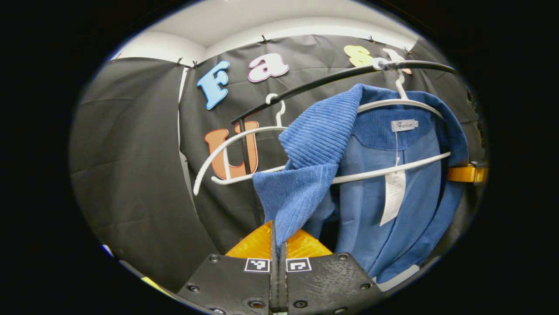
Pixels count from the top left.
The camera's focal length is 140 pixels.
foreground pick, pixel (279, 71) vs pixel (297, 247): Pixel (297, 247).
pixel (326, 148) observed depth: 0.103 meters.
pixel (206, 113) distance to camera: 0.628 meters.
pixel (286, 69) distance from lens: 0.553 meters.
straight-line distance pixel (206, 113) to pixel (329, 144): 0.724 meters.
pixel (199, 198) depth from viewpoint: 0.656 meters.
